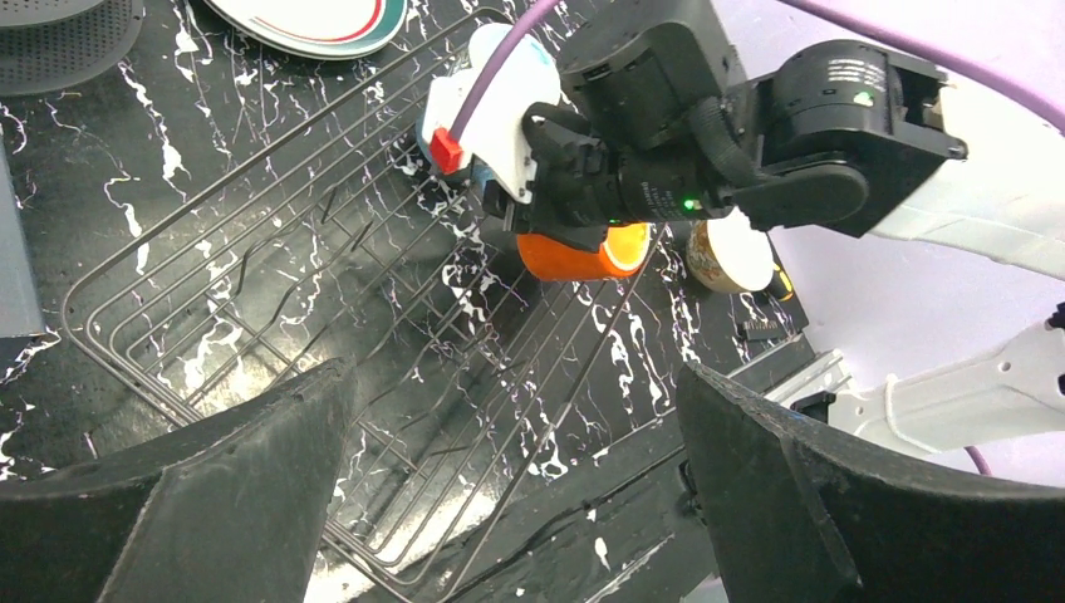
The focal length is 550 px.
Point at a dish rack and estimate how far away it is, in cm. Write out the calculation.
Location: (330, 258)
Edge pixels: (267, 147), (517, 498)
Apparent span = sqrt((517 - 267)^2 + (498 - 147)^2) = 431 px
Actual span ≈ 35.9 cm
Distance from the camera = focal length * actual span / apparent span = 550 * 35.9 / 431 = 45.8 cm
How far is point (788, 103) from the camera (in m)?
0.249
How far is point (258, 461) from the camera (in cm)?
9.5
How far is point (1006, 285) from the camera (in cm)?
62.1
